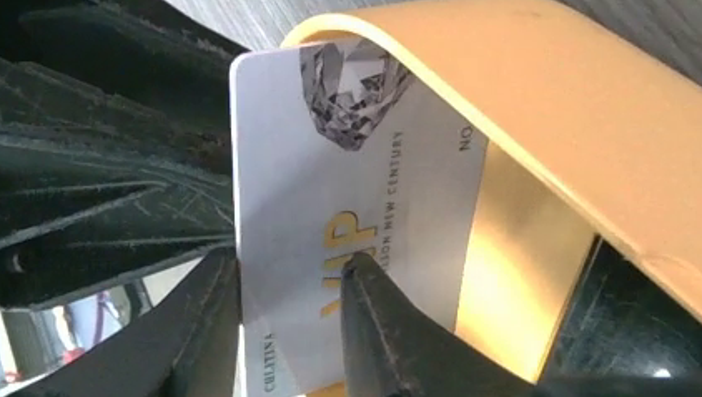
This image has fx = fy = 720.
Operator: does the white credit card located at (353, 183) sit further than 0.06 m away from the lens
Write 1 for yes and 0 for no.
Robot: 1
Operator: Say which is more distant from the camera: the point at (682, 339) or the tray located at (672, 183).
Robot: the point at (682, 339)
Operator: I want to know how far the white credit card located at (353, 183) is from the point at (130, 241).
Robot: about 0.059 m
Operator: the point at (594, 303) or the point at (203, 88) nearer to camera
Robot: the point at (594, 303)
Operator: What's the camera's distance to the point at (524, 268)?
Robot: about 0.143 m
Operator: In this picture, how far from the camera is the point at (430, 215)?
Robot: about 0.143 m
Operator: Quick one: the point at (130, 241) or the point at (579, 137), which is farther out from the camera?
Robot: the point at (130, 241)
